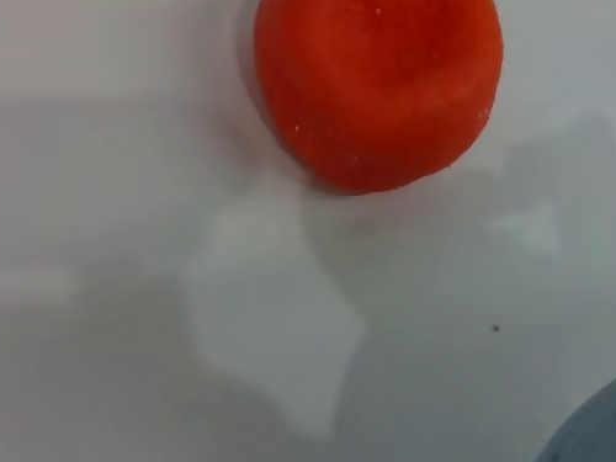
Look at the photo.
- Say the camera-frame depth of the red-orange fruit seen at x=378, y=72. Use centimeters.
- 22.8 centimeters
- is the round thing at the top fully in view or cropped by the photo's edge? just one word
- cropped
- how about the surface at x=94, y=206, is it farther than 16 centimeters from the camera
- yes
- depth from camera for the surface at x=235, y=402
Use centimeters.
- 23.1 centimeters
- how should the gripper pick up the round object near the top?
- close gently around its sides so it doesn't get squashed or roll away.
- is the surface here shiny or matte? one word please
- shiny
